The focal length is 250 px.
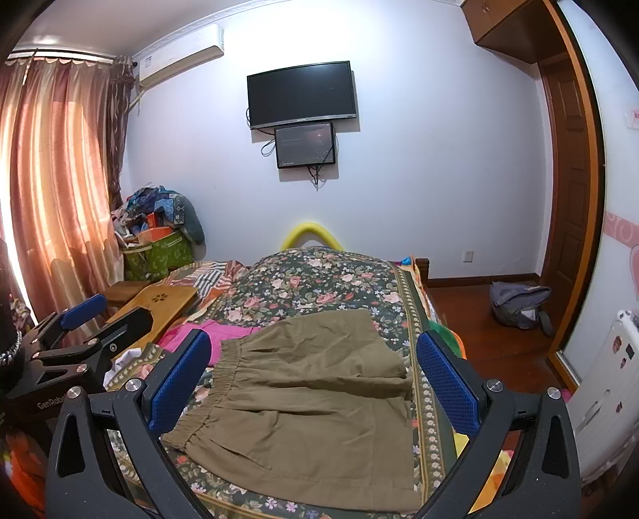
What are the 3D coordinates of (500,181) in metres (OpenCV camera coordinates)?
(1.458, -0.654, 1.416)

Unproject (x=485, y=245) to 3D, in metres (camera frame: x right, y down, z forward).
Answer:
(1.398, -0.159, 1.634)

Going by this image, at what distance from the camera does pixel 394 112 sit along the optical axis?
4.529ft

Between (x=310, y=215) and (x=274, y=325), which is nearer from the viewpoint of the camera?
(x=274, y=325)

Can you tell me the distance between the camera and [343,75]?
1268mm

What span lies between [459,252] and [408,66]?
1.467 m

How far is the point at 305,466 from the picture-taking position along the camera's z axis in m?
0.235

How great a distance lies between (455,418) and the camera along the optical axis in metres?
0.069

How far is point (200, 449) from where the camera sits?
25.2 cm

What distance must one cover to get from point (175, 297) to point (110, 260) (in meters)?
1.069

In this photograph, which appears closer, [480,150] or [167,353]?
[167,353]

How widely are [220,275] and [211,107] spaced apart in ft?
4.361

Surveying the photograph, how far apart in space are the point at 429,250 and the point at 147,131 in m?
2.609

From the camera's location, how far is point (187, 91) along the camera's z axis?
1456 millimetres

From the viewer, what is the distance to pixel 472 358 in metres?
1.067

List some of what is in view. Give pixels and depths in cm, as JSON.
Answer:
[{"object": "grey backpack", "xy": [519, 304], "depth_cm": 109.5}]

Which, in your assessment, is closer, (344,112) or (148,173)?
(344,112)

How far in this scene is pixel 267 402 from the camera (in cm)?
34.6
